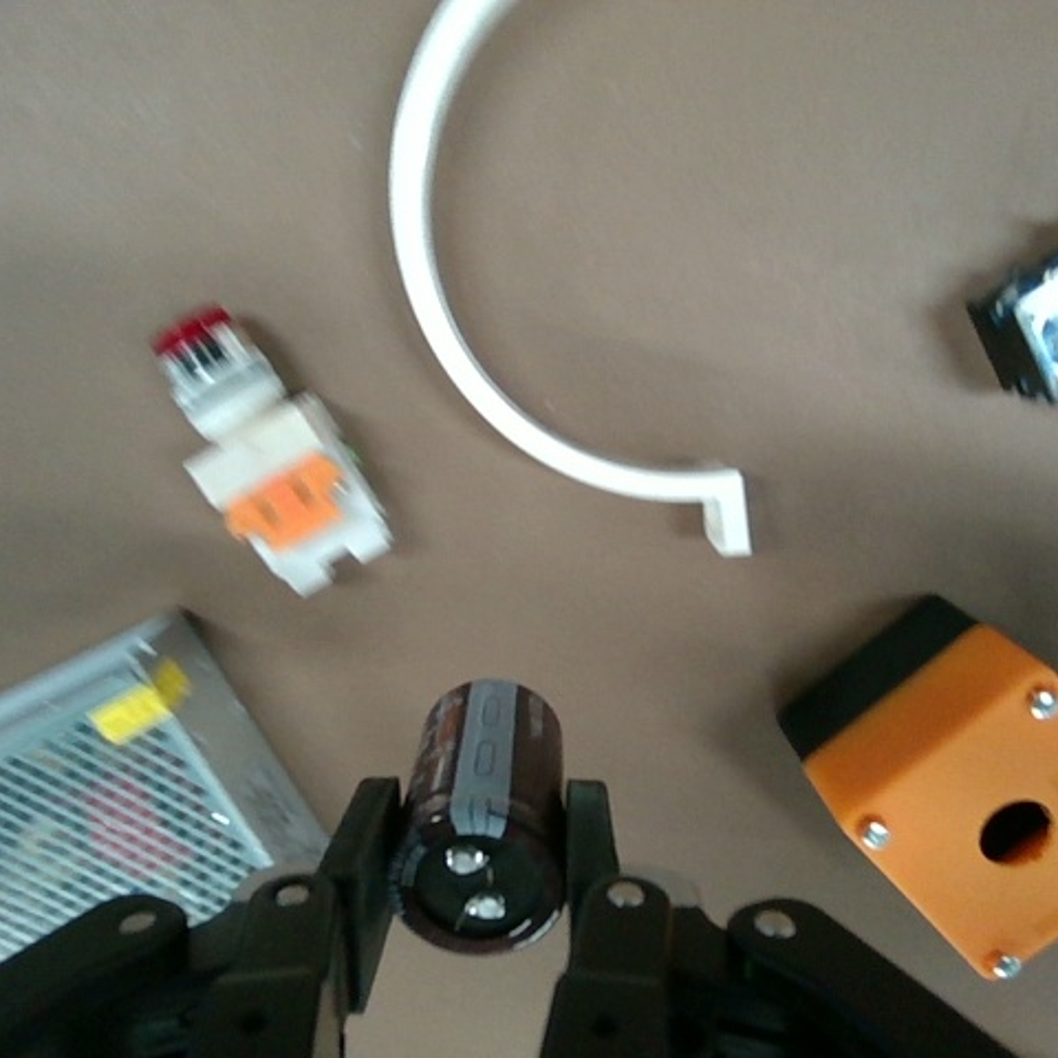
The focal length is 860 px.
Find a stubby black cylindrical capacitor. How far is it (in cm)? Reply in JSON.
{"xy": [474, 876], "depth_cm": 13.6}
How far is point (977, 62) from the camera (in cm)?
24.3
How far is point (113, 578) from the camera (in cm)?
27.5
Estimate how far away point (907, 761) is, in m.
0.235
